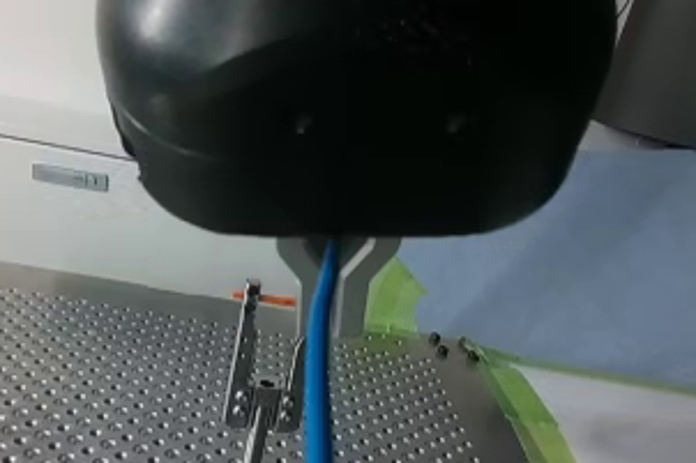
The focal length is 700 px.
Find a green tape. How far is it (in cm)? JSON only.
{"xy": [397, 291], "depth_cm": 71.8}
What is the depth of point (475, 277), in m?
0.939
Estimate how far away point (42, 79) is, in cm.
125.9
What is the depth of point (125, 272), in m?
1.143
